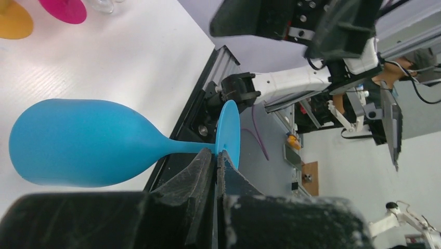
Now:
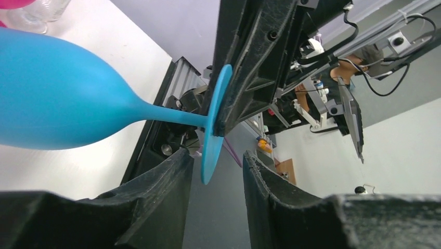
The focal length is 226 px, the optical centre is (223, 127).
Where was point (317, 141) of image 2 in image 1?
[347, 147]
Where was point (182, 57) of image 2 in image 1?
[224, 46]
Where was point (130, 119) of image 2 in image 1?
moved
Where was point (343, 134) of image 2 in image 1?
[377, 144]
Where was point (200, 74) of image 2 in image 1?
[240, 64]
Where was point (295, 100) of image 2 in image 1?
[330, 101]
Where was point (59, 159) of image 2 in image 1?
hidden
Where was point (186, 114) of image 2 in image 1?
moved
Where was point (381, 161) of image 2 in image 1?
[417, 177]
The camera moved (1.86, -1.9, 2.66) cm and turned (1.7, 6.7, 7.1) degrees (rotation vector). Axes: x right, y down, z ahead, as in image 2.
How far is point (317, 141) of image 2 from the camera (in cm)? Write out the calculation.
Match in image 1: (347, 147)
Lens distortion: small
Corrected for the turn = (347, 147) rotated by (-1.7, -6.7, -7.1) degrees = (317, 139)
Parallax in y = 139 - 141 = -2 px, too small to triangulate
Depth ≈ 272.9 cm
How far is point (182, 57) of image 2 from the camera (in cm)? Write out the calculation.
Match in image 1: (224, 46)
Lens distortion: small
Corrected for the turn = (224, 46) rotated by (-1.7, -6.7, -7.1) degrees = (188, 55)
Parallax in x = 188 - 182 = 6 px, too small to triangulate
Depth ≈ 77.9 cm
